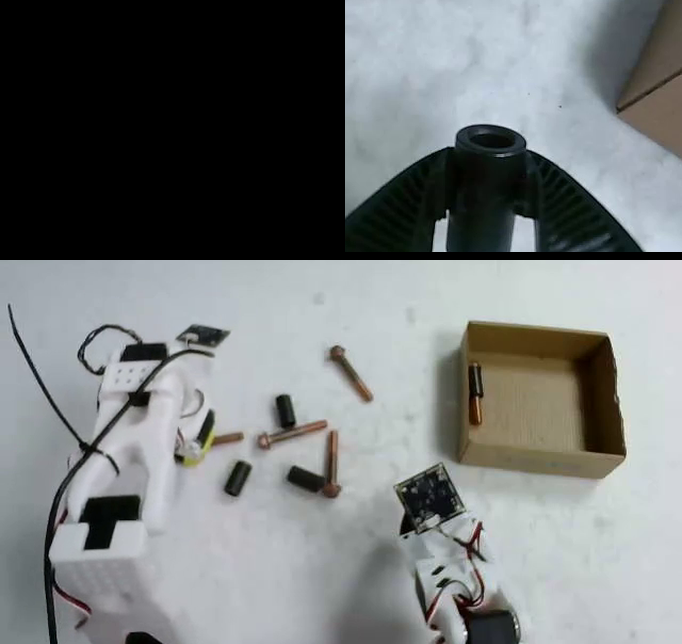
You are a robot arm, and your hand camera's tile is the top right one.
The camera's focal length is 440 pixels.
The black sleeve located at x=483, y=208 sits 0.123 metres from the camera.
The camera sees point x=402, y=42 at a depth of 0.176 metres.
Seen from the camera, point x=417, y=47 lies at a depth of 0.178 metres.
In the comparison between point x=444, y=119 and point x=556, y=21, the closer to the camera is point x=444, y=119.
